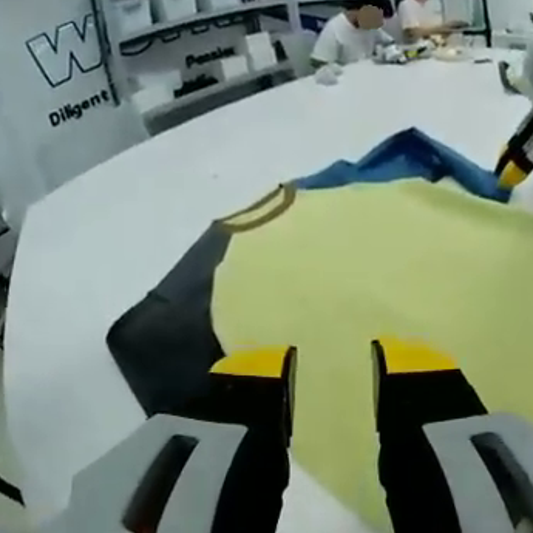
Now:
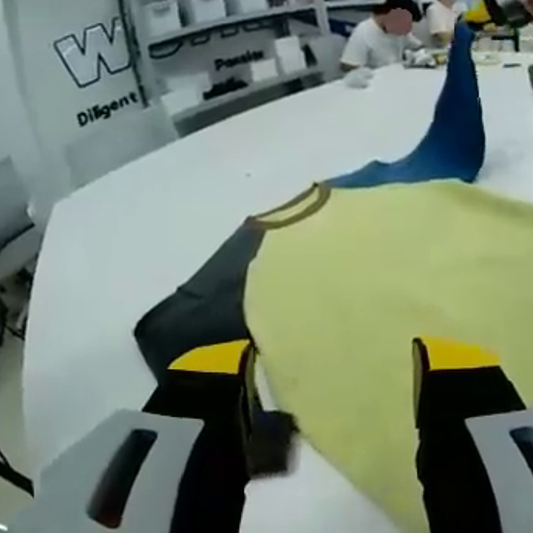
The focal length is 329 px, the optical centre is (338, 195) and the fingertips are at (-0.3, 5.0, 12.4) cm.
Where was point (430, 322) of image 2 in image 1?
[393, 323]
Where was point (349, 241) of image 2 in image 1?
[314, 243]
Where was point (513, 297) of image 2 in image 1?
[477, 298]
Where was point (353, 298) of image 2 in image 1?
[316, 301]
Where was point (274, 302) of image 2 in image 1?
[241, 305]
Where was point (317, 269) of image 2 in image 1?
[282, 272]
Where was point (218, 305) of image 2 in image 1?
[188, 309]
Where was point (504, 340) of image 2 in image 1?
[466, 341]
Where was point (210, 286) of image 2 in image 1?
[180, 291]
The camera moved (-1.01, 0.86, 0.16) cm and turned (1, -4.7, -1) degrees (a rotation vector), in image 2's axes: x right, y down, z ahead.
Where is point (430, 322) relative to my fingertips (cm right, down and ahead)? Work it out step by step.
Same point in image 1: (393, 323)
Lens distortion: too large to triangulate
Estimated depth ≈ 24.9 cm
Right of the camera ≈ 7.6 cm
Down from the camera ≈ 10.4 cm
From the fingertips = (right, down, depth) - fingertips = (7.6, 10.4, 24.9) - (-0.3, 5.0, 12.4) = (7.9, 5.4, 12.5) cm
Between the fingers? no
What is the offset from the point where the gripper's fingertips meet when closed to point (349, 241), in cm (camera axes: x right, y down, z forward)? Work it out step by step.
Same point in image 1: (314, 243)
Lens distortion: small
With the camera's turn undone = (314, 243) rotated by (-1, 4.7, 1) degrees = (340, 249)
Disparity in x = 340 - 349 = -9 px, too small to triangulate
Estimated depth ≈ 36.8 cm
Right of the camera = (x - centre x) * depth / focal length = (349 - 338) * 36.8 / 329 = 1.2 cm
Down from the camera = (y - centre y) * depth / focal length = (241 - 195) * 36.8 / 329 = 5.1 cm
From the fingertips = (right, down, depth) - fingertips = (1.2, 5.1, 36.8) - (-0.3, 5.0, 12.4) = (1.5, 0.1, 24.4) cm
Between the fingers? no
